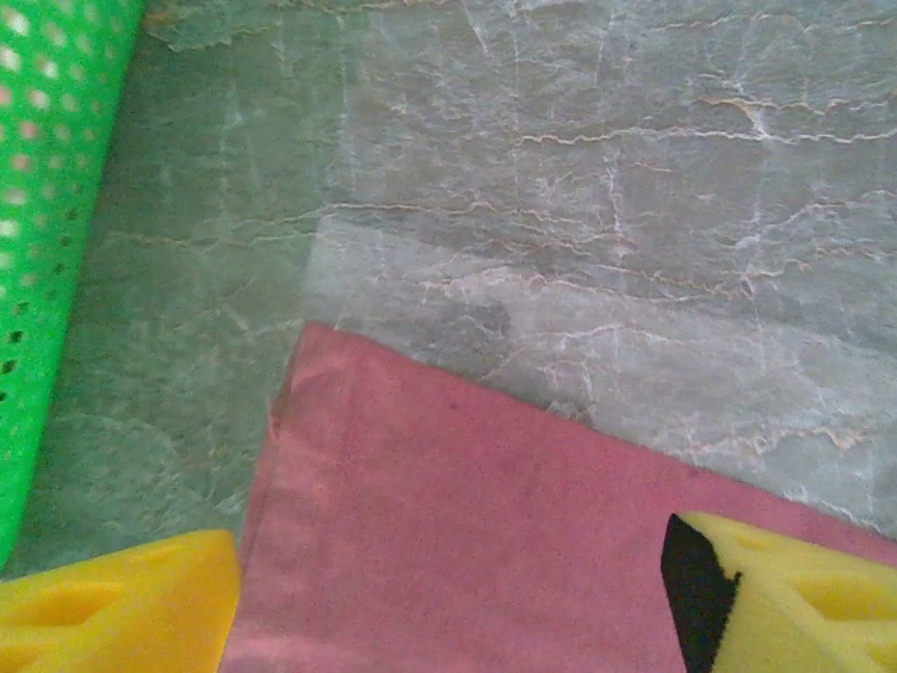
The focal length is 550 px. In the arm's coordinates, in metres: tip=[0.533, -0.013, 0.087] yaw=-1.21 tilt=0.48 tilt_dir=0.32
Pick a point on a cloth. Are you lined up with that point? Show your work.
Cloth: pixel (440, 526)
Going straight down, the gripper lands at: (446, 461)
Error right in the image ≈ -0.003 m
Error up in the image ≈ -0.018 m
Image right, in the arm's axes = (cos(yaw), sin(yaw)) = (cos(-1.21), sin(-1.21)) = (0.353, -0.936)
Image up, in the arm's axes = (-sin(yaw), cos(yaw)) = (0.936, 0.353)
Move = error right · image right + error up · image up = -0.003 · (0.353, -0.936) + (-0.018) · (0.936, 0.353) = (-0.018, -0.004) m
Target = tip + move = (0.533, -0.013) + (-0.018, -0.004) = (0.515, -0.017) m
Distance to move = √((-0.018)² + (-0.004)²) = 0.018 m
Lined up (within 0.02 m)? 0.018 < 0.02, so yes
